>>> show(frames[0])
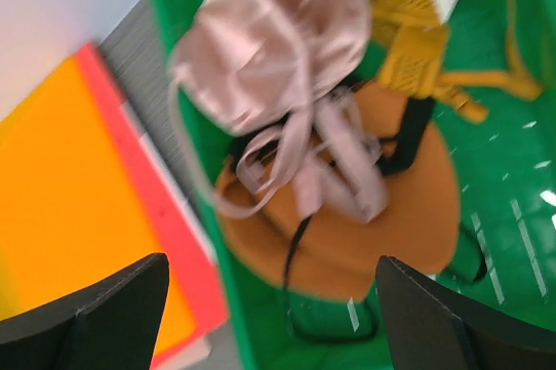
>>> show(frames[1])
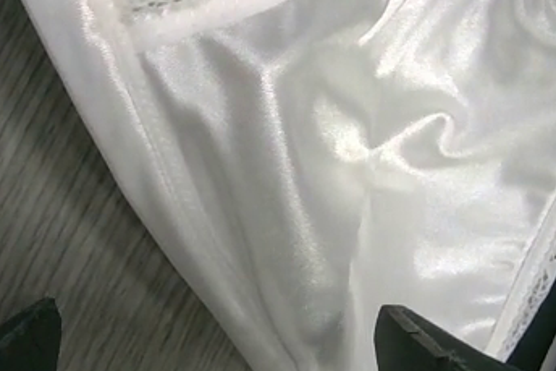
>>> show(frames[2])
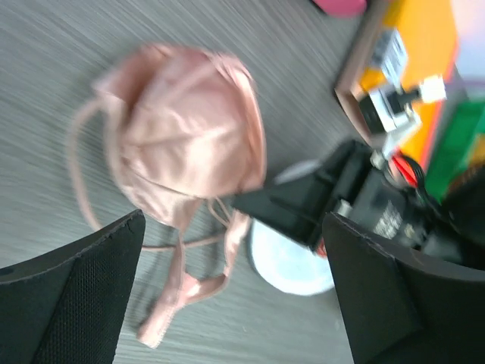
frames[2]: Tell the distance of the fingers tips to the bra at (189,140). The fingertips are 98 mm from the bra at (189,140).
